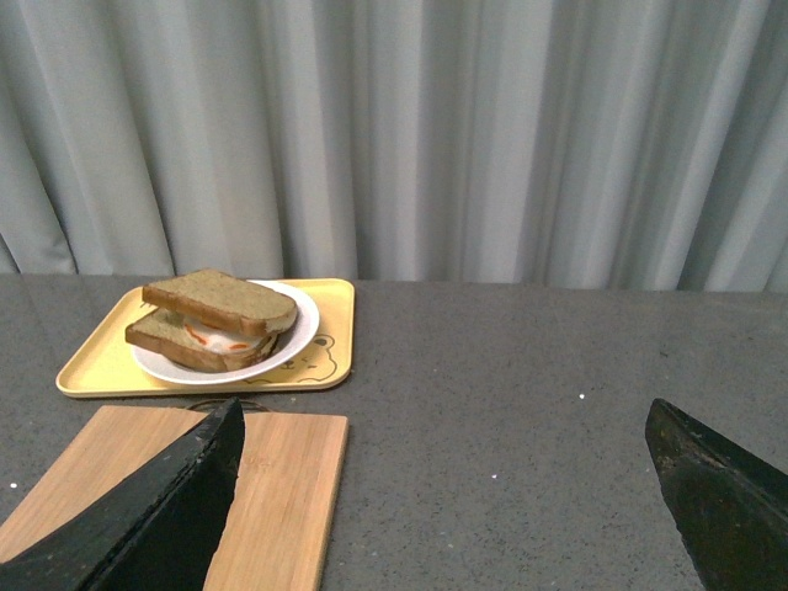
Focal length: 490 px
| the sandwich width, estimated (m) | 0.150 |
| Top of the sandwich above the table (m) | 0.092 |
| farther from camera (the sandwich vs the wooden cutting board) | sandwich |
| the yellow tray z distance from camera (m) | 0.554 |
